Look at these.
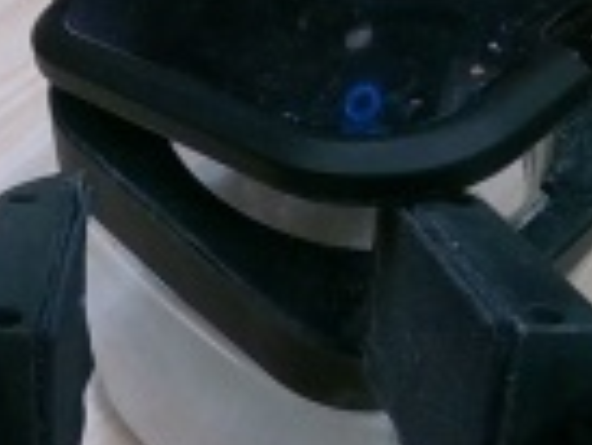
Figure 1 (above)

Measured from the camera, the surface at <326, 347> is 102 millimetres away.
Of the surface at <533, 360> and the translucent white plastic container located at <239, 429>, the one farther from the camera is the translucent white plastic container located at <239, 429>.
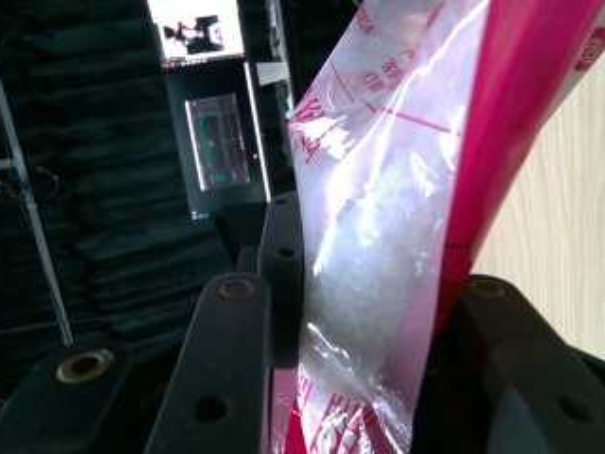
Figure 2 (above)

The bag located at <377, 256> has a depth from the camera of 72 millimetres.
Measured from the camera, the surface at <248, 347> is 61 millimetres away.
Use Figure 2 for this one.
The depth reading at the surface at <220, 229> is 1961 millimetres.
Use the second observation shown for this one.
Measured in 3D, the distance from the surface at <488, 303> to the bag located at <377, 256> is 22 millimetres.
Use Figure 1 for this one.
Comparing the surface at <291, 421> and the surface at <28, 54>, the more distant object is the surface at <28, 54>.
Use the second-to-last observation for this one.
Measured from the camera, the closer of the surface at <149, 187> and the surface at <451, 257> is the surface at <451, 257>.
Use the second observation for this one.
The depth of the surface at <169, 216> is 2250 millimetres.
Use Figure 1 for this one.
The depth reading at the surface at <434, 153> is 98 millimetres.
